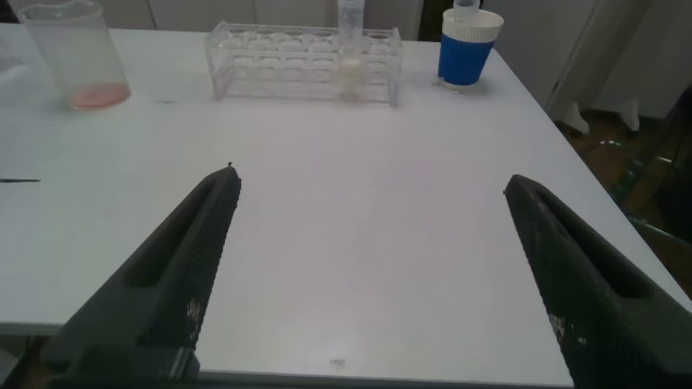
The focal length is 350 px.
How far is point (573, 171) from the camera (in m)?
0.366
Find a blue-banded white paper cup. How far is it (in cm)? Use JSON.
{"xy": [469, 36], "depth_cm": 44.2}
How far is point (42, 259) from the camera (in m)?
0.269
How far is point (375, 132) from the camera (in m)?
0.411
